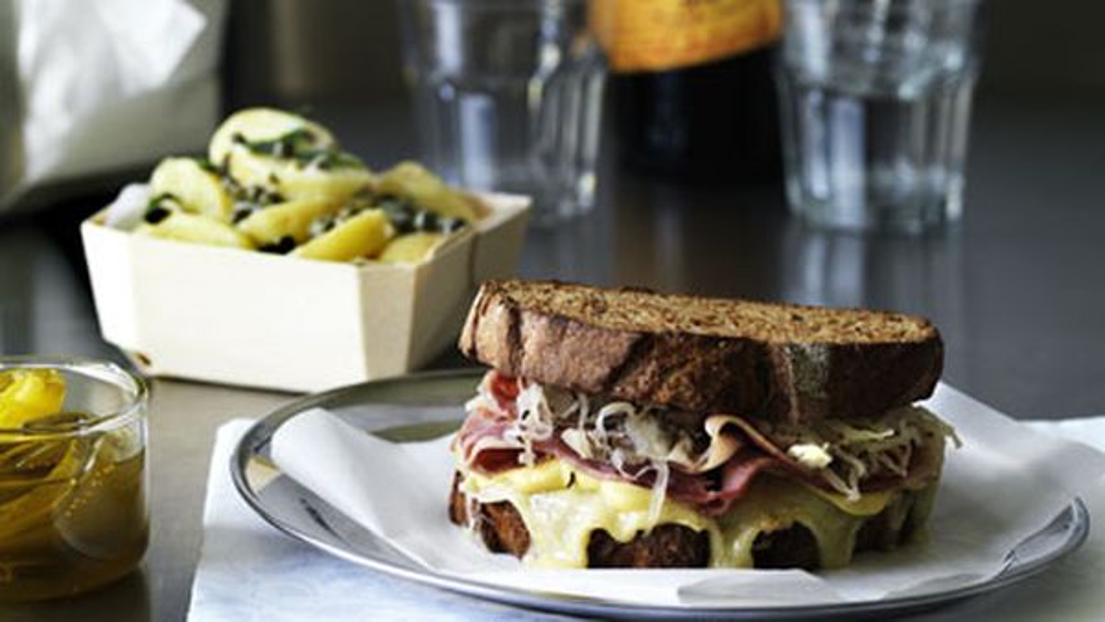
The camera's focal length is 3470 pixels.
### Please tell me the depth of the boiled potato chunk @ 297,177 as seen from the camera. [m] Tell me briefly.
Roughly 1.174 m.

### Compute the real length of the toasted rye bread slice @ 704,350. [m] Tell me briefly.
My estimate is 0.129 m.

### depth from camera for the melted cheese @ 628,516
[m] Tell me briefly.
About 0.922 m from the camera.

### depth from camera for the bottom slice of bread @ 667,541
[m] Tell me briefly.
The camera is 0.922 m from the bottom slice of bread @ 667,541.

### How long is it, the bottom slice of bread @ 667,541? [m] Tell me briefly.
About 0.121 m, I think.

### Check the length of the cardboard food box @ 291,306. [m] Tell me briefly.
Around 0.139 m, longest side.

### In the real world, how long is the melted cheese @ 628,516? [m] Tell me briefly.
I'd put the melted cheese @ 628,516 at 0.124 m.

